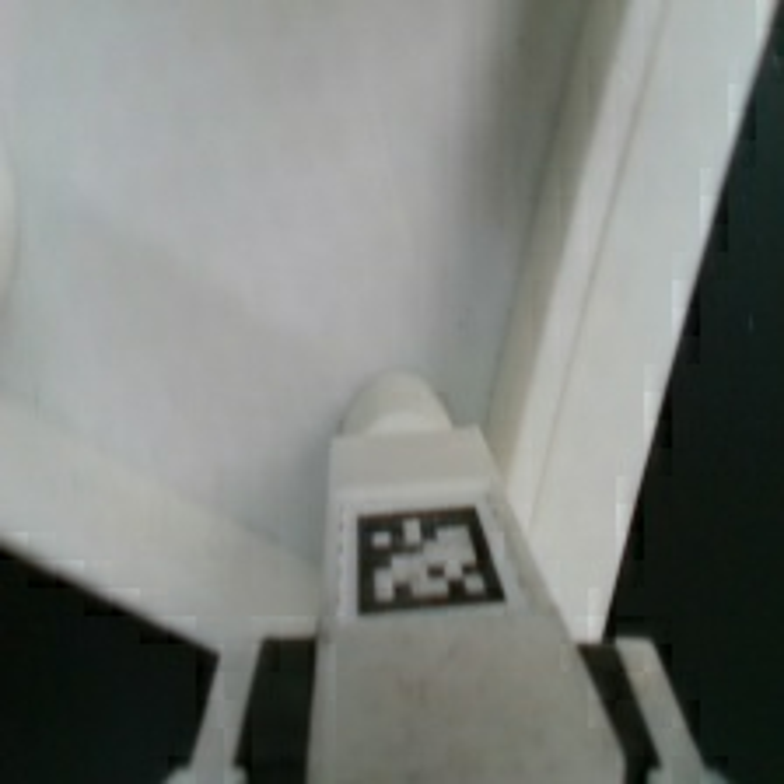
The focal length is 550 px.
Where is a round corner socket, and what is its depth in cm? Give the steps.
Pixel: (393, 404)
Endpoints: (355, 402), (439, 402)
Size in pixels = 439 - 355 = 84 px
Real size: about 2.1 cm
Distance from the camera = focal length * real size / size in pixels = 550 * 2.1 / 84 = 13.8 cm
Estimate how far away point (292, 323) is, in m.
0.141
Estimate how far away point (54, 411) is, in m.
0.141
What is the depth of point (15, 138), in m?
0.132
